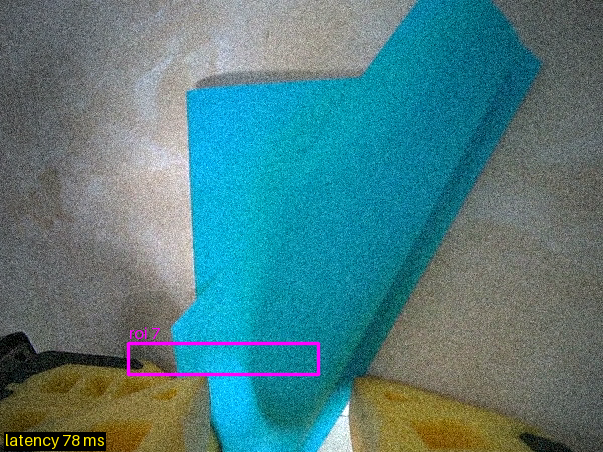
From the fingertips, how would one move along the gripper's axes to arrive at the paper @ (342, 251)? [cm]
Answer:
1.1 cm to the right, then 3.7 cm up, then 0.1 cm forward.
